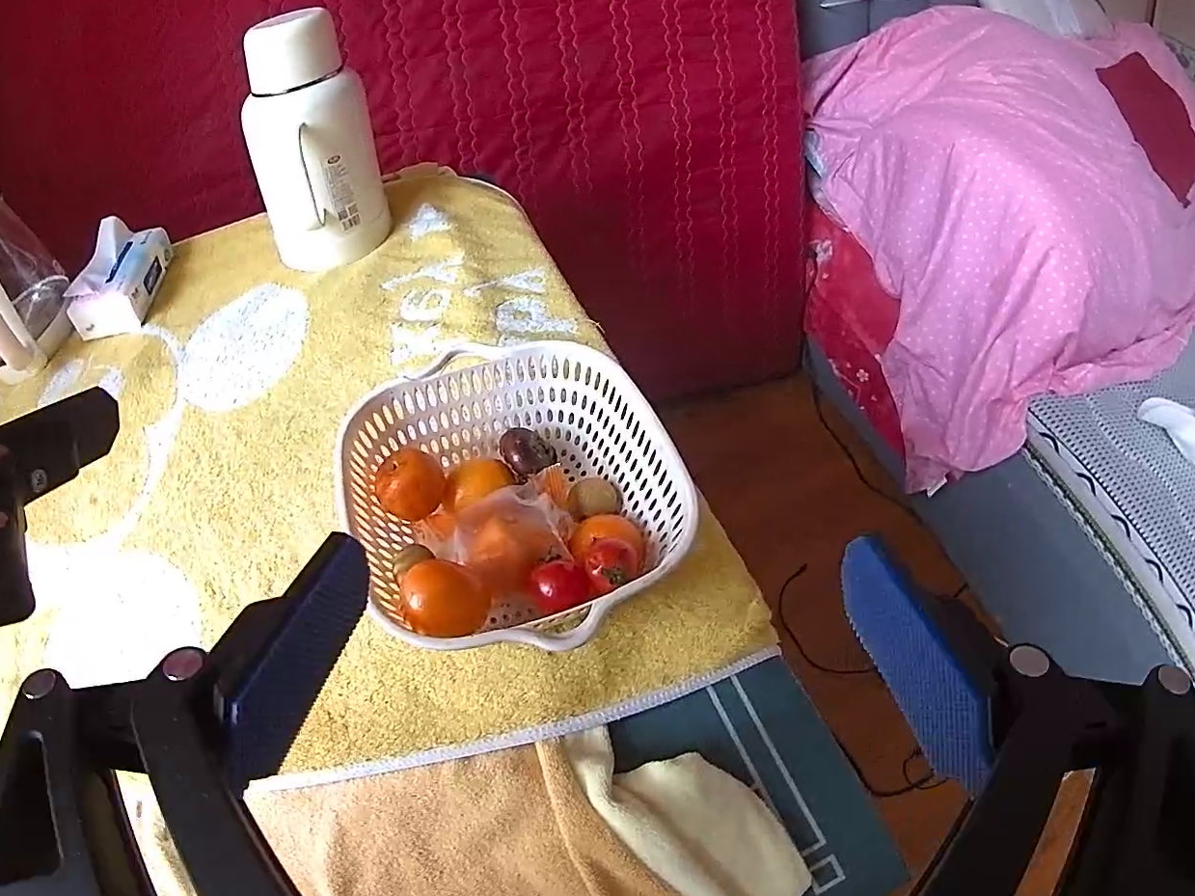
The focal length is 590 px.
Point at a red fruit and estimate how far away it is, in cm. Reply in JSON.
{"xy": [560, 583], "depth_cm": 26.8}
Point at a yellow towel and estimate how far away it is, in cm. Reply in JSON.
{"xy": [207, 504], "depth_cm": 34.4}
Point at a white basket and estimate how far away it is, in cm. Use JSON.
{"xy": [566, 391], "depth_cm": 36.5}
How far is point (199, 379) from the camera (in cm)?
42.4
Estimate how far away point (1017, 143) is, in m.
0.795
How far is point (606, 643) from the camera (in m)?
0.293
